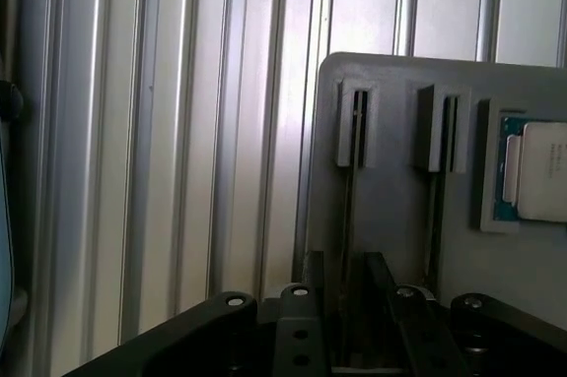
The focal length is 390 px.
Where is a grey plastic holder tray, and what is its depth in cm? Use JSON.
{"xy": [435, 110], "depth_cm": 15.2}
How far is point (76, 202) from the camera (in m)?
0.18
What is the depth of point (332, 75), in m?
0.17
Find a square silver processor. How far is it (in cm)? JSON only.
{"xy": [559, 179], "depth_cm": 16.3}
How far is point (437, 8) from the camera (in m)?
0.18
